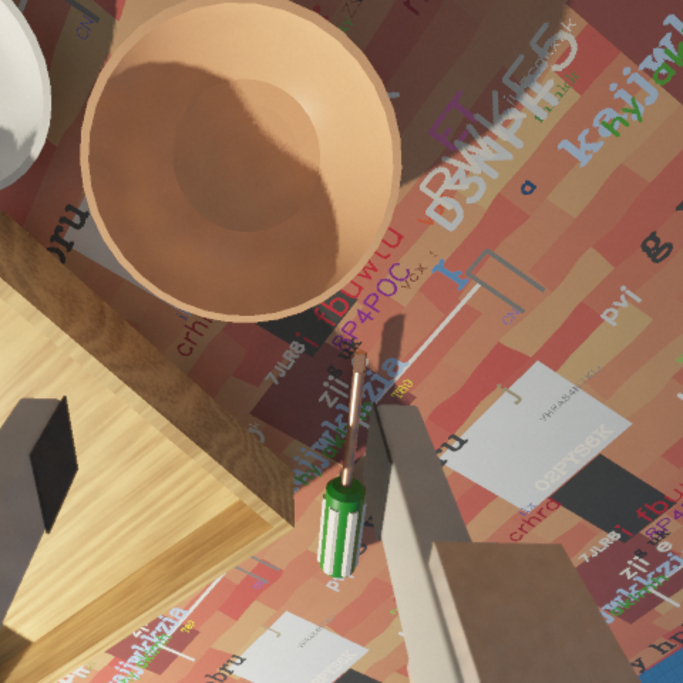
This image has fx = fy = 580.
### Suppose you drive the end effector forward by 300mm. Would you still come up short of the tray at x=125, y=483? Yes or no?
no

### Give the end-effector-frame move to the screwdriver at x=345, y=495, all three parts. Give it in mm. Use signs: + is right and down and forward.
52, 130, 122

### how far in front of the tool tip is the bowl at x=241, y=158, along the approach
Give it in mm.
140

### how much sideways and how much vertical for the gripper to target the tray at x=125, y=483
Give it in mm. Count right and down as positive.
-69, 139

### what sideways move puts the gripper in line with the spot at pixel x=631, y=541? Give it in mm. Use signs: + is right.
226

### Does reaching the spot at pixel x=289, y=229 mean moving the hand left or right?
right

